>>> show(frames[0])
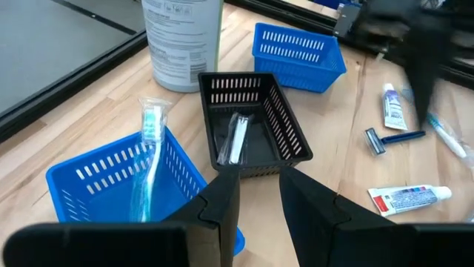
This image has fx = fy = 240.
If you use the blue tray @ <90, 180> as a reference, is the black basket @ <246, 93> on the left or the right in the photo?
right

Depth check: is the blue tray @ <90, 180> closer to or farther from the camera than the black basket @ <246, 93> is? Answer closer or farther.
closer

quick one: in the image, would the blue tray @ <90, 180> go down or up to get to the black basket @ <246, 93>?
up

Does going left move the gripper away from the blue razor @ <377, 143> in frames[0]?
yes

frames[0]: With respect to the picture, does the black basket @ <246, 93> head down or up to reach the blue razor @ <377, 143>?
down

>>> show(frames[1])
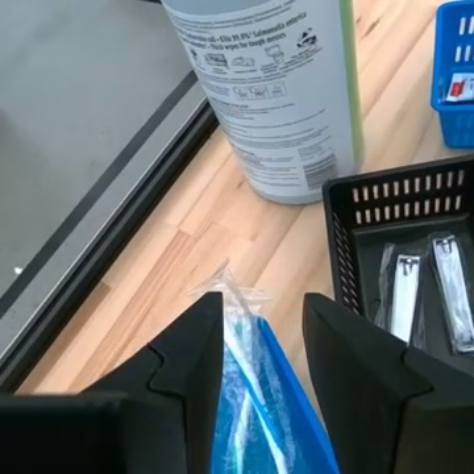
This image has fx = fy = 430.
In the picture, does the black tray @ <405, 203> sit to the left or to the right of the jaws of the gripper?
right

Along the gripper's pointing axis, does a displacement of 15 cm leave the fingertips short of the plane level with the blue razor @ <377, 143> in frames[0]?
yes

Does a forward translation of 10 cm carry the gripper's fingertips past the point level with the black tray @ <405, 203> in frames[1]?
no

